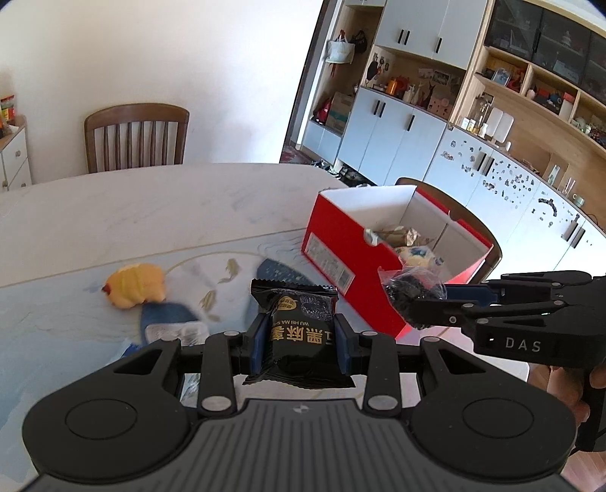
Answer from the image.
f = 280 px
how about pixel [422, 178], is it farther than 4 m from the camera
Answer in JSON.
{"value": false}
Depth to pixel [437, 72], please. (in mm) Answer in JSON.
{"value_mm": 1935}
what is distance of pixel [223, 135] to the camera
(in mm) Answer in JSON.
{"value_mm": 1228}
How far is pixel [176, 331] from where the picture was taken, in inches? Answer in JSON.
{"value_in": 11}
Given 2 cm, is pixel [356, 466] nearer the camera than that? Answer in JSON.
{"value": false}
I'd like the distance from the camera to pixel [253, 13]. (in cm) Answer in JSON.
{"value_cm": 88}
